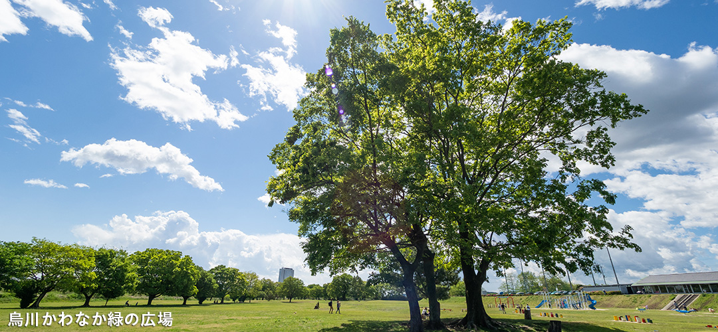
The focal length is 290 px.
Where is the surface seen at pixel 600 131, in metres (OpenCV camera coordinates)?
(16.23, -2.30, 19.31)

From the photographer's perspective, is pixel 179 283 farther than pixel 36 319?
Yes

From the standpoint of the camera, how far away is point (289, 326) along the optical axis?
843 inches

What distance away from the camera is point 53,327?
17766mm

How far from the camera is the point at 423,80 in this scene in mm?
20438

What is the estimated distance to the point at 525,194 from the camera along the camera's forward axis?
19344 mm

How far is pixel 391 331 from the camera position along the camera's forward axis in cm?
2027

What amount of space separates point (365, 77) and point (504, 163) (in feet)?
39.0

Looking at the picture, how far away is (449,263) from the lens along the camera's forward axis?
2598cm

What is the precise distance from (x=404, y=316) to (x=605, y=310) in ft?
118

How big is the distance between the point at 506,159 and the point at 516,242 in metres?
5.63

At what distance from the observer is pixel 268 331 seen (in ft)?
60.2

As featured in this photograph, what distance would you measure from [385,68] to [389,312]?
4011 centimetres

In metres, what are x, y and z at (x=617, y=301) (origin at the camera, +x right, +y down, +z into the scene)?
(51.25, 26.91, 56.91)

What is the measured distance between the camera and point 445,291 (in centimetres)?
5503

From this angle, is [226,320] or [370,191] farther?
[226,320]

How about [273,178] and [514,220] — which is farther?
[273,178]

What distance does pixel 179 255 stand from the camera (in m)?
68.6

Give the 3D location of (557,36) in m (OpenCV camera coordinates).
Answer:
(13.40, -8.73, 19.42)

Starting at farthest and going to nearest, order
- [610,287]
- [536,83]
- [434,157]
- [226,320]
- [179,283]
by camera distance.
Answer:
1. [610,287]
2. [179,283]
3. [226,320]
4. [434,157]
5. [536,83]

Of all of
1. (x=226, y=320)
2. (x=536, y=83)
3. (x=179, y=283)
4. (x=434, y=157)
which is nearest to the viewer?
(x=536, y=83)

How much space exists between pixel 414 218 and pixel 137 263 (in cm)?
6893

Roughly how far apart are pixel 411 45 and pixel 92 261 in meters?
58.2
